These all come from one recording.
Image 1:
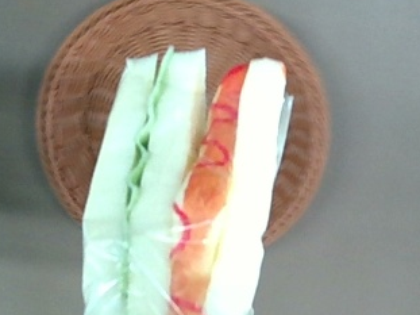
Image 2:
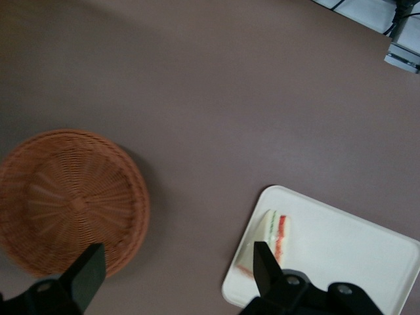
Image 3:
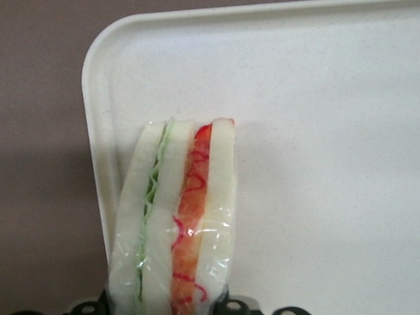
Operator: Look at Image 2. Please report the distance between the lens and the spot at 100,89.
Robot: Estimated at 508 millimeters.
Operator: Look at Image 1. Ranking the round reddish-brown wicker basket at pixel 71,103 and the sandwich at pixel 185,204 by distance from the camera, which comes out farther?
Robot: The round reddish-brown wicker basket is further away.
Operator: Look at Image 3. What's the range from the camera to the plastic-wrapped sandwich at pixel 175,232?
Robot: It's about 121 millimeters away.
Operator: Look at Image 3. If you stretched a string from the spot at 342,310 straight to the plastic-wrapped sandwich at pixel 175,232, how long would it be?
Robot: About 142 millimeters.
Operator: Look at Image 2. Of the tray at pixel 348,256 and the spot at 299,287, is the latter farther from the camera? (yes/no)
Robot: no
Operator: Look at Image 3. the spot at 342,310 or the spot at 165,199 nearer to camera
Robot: I'd say the spot at 165,199.
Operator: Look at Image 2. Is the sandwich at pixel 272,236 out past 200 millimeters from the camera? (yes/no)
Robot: yes
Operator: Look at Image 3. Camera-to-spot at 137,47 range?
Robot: That's 184 millimeters.
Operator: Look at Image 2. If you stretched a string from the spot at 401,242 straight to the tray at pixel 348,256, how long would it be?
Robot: Around 117 millimeters, point to point.
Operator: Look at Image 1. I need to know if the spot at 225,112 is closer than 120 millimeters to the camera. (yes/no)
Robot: no
